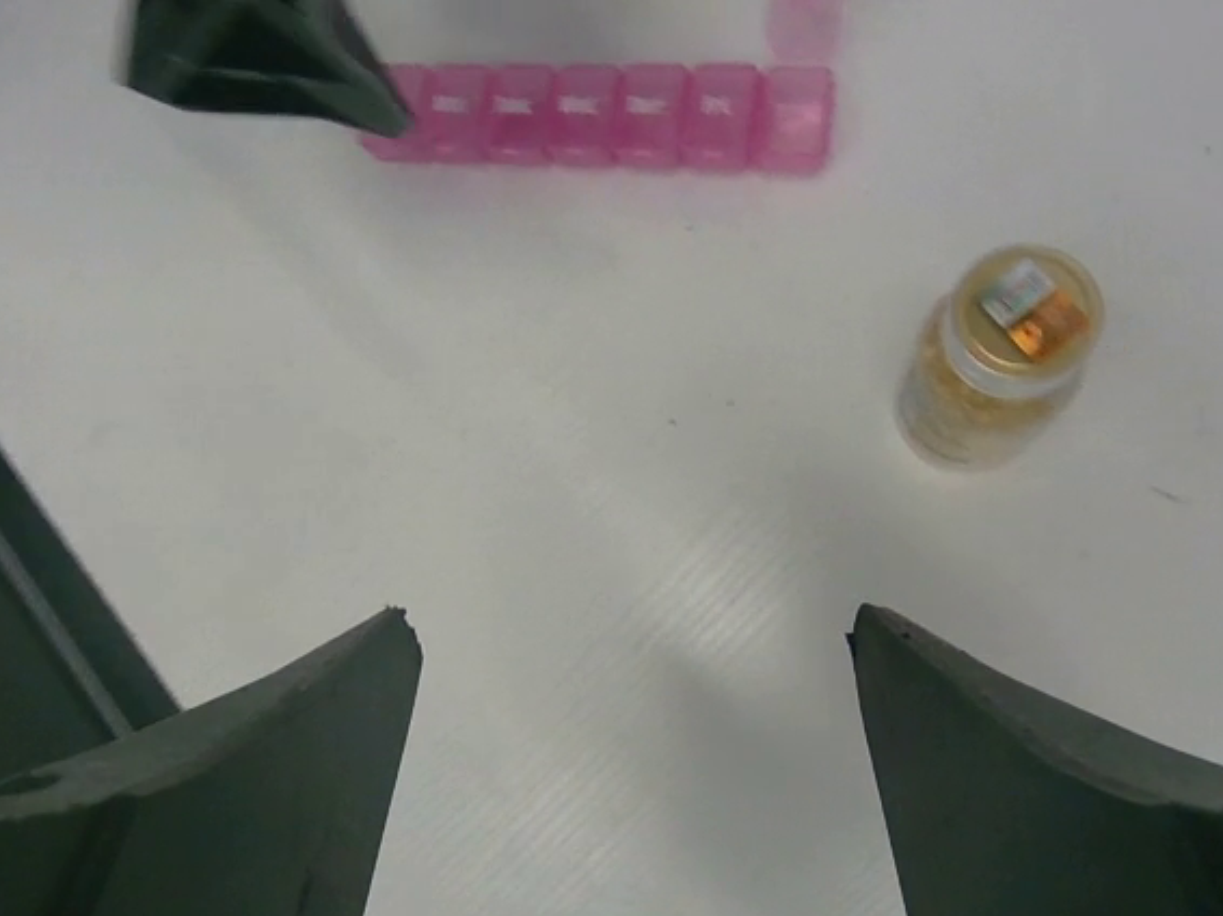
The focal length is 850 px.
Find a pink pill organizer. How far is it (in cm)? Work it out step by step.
Pixel: (642, 117)
Edges: (596, 165), (599, 66)
Size in the image = √((599 − 596)² + (165 − 66)²) = 99 px
Real size ≈ 4.0 cm
Distance = focal length × real size ÷ size in the image = 850 × 4.0 ÷ 99 = 34.3 cm
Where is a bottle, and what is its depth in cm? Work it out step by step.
Pixel: (1008, 344)
Edges: (925, 328), (1078, 389)
Size in the image = √((1078 − 925)² + (389 − 328)²) = 165 px
Real size ≈ 4.5 cm
Distance = focal length × real size ÷ size in the image = 850 × 4.5 ÷ 165 = 23.2 cm
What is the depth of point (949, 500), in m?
0.311
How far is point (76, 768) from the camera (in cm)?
8.0
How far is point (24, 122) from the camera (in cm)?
42.9
